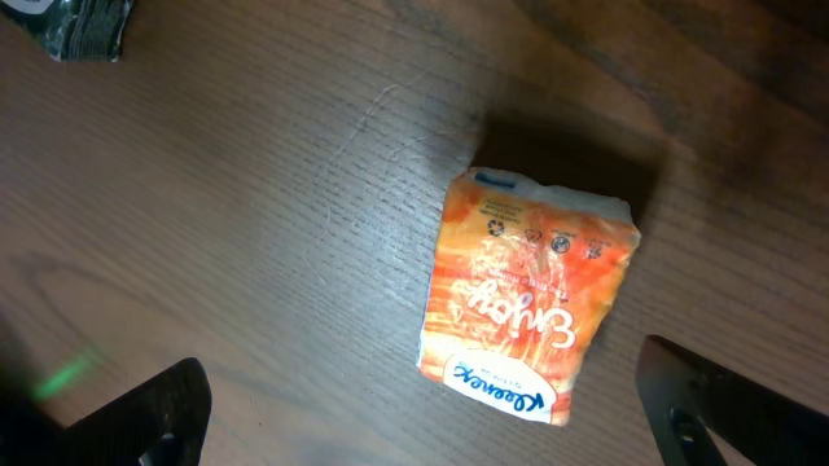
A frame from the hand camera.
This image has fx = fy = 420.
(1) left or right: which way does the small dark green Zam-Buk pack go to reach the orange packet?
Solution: right
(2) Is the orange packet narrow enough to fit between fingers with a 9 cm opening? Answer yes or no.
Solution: yes
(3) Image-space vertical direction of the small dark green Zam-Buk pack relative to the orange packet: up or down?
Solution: up
